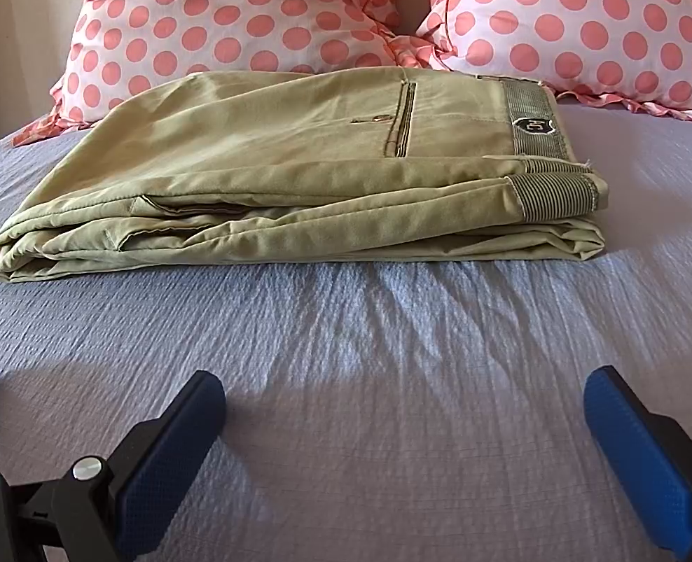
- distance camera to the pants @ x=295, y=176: 0.159 m.
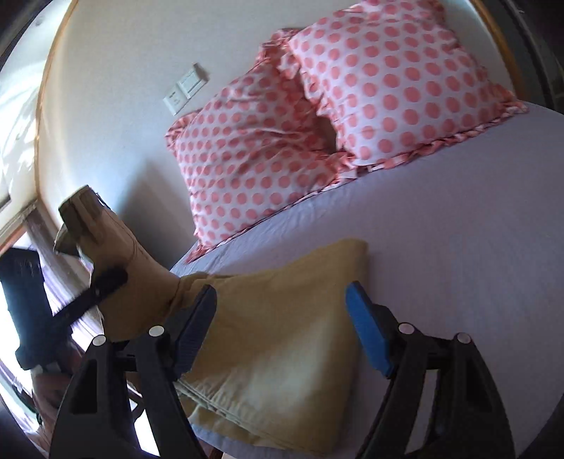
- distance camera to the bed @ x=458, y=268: 0.128 m.
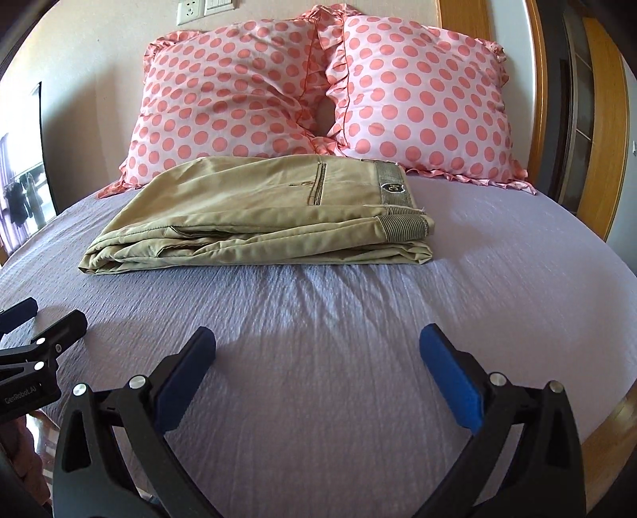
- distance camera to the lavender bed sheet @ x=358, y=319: 0.125 m.
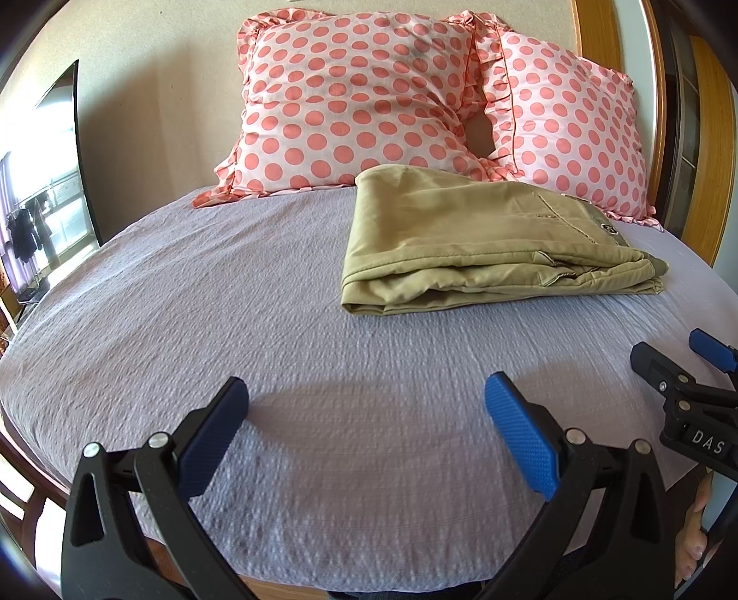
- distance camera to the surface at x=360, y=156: 0.371 m.
